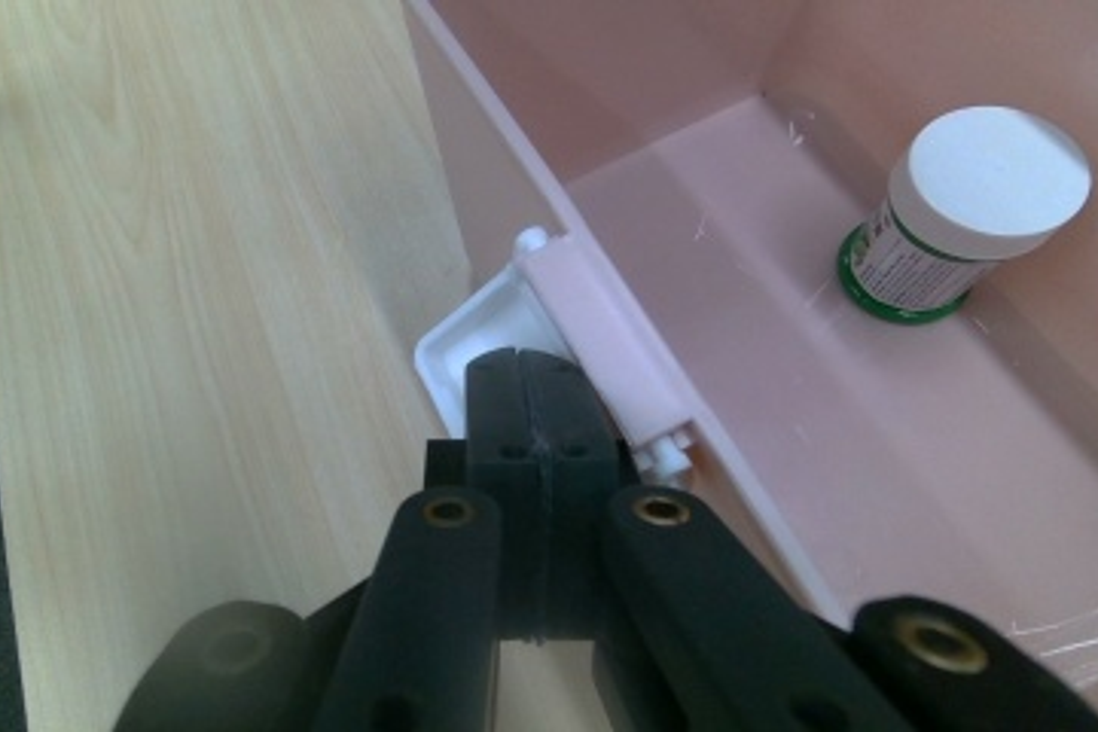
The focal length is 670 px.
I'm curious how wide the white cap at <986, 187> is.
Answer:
0.042 m
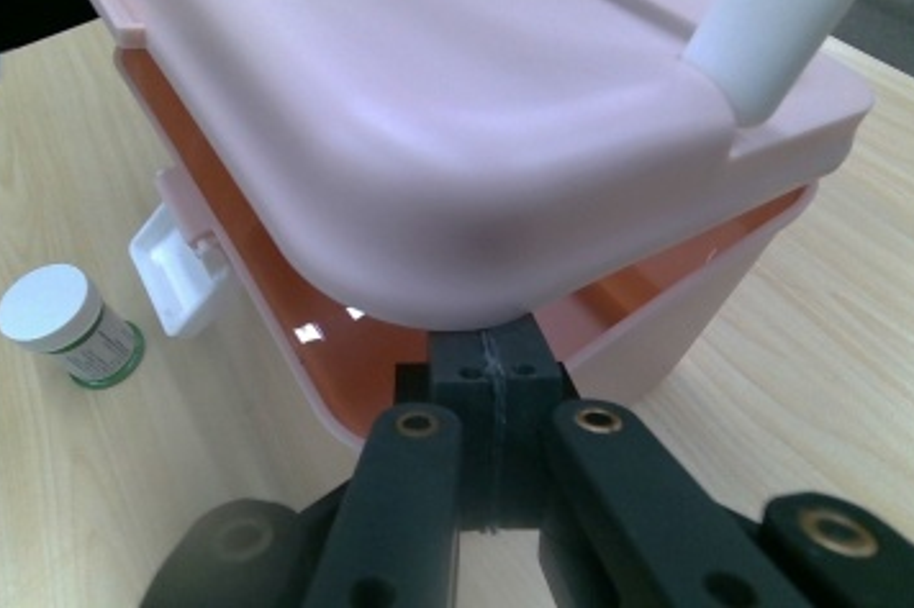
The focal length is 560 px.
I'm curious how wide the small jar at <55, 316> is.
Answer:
0.033 m
